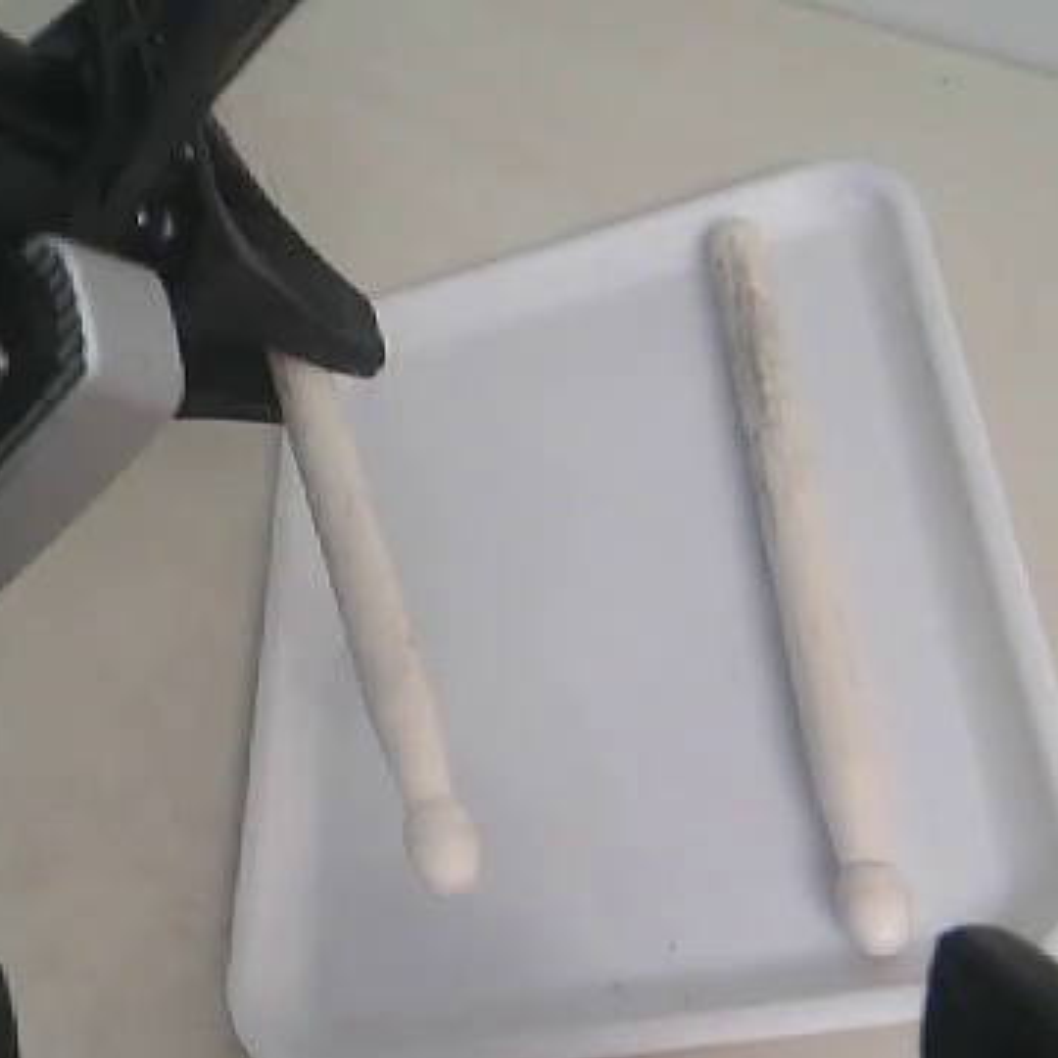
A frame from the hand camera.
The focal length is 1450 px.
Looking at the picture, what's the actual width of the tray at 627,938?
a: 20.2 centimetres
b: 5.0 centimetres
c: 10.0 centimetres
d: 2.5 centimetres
a
